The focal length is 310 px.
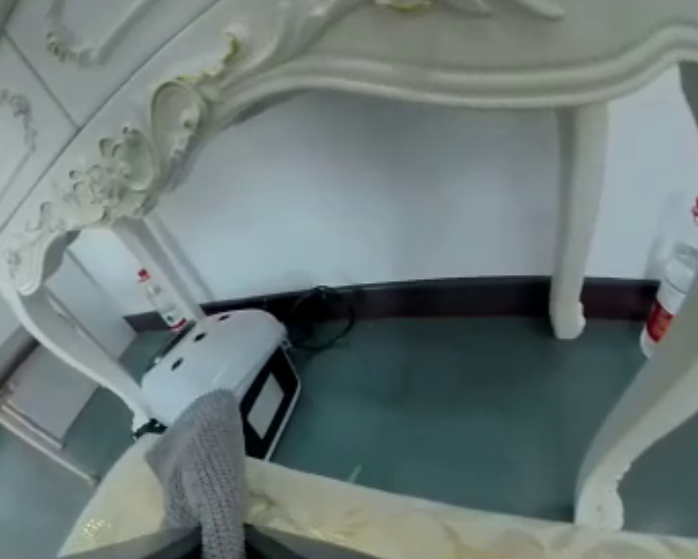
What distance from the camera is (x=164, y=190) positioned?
220mm

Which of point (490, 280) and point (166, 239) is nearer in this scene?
point (490, 280)

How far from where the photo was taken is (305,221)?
700 mm

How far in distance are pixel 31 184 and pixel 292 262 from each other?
588 millimetres

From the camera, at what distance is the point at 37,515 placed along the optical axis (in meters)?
0.47

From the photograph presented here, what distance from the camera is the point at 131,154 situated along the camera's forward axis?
0.628 ft

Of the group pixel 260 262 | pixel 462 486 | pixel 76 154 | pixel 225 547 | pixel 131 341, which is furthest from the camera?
pixel 131 341

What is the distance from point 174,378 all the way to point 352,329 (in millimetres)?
449

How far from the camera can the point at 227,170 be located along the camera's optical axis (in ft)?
2.15

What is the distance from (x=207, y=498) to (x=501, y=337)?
0.70 m

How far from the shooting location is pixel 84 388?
79.9cm

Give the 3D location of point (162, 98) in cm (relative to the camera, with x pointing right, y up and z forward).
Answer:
(-10.3, 12.1, 16.6)

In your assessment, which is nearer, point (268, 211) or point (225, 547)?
point (225, 547)

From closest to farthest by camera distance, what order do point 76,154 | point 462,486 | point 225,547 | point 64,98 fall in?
point 225,547
point 64,98
point 76,154
point 462,486

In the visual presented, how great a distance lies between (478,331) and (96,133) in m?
0.72

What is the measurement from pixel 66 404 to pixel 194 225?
82.9 centimetres

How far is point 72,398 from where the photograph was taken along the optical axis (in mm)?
748

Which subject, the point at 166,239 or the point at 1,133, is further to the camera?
the point at 166,239

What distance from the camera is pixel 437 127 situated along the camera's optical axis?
0.56 meters

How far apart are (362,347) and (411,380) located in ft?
0.47

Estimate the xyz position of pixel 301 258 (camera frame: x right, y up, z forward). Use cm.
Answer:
(-11.1, 5.3, 75.8)

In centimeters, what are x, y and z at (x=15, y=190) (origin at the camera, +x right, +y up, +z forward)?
(-33.4, 12.9, 21.2)

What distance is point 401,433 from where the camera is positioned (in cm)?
54.8
